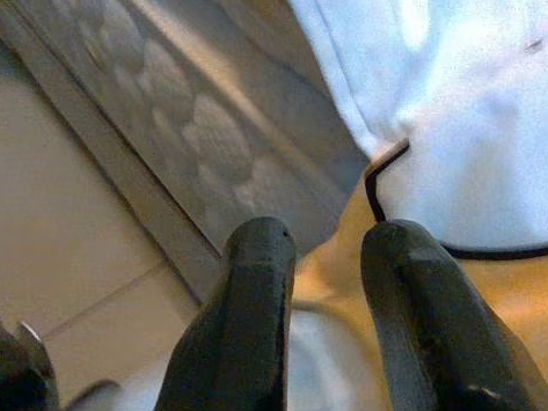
**Question:** The spot at pixel (167, 87) or the spot at pixel (535, 109): which one is farther away from the camera?
**Answer:** spot at pixel (167, 87)

**Question:** How much distance separates the camera from the spot at pixel (363, 133)? Measure in centimeters. Leave out the unit.
**Answer:** 18.6

**Question:** More than 30 cm between the camera and the spot at pixel (475, 178)? Write 1 for yes and 0 for no.
**Answer:** 0

**Question:** dist the spot at pixel (475, 178) to the spot at pixel (460, 191)? Measure in centimeters. Leave out the unit.
**Answer:** 0.7

